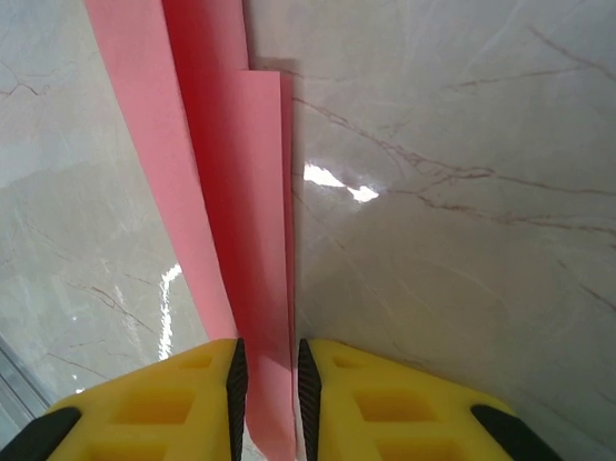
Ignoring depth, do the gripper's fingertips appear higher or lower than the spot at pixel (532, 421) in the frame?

higher

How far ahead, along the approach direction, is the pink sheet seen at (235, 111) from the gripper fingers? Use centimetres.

approx. 1.2 centimetres

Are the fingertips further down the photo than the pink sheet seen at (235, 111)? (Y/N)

Y

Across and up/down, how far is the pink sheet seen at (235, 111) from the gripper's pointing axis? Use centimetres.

left 0.7 centimetres and up 5.1 centimetres

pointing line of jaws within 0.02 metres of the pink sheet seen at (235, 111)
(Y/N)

N

